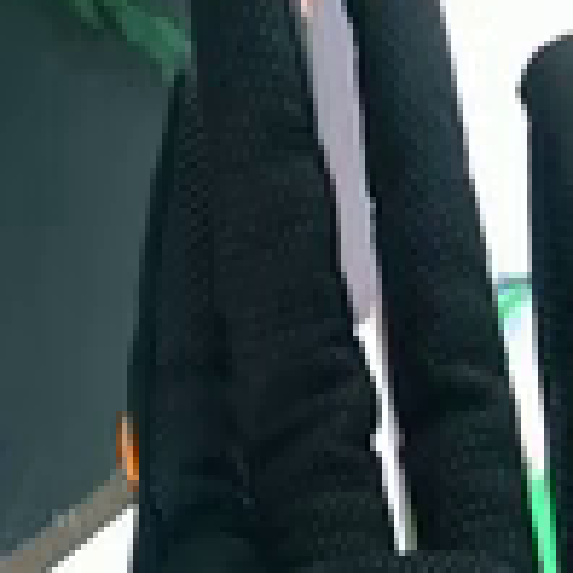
- farther-by the spot at pixel (124, 251) vs the spot at pixel (2, 188) (mm): 42
- the spot at pixel (31, 31) observed depth (mm): 195
- farther item, the spot at pixel (124, 245) vs the spot at pixel (14, 477): spot at pixel (124, 245)
- distance the spot at pixel (37, 141) to the spot at pixel (89, 66) (mm): 28
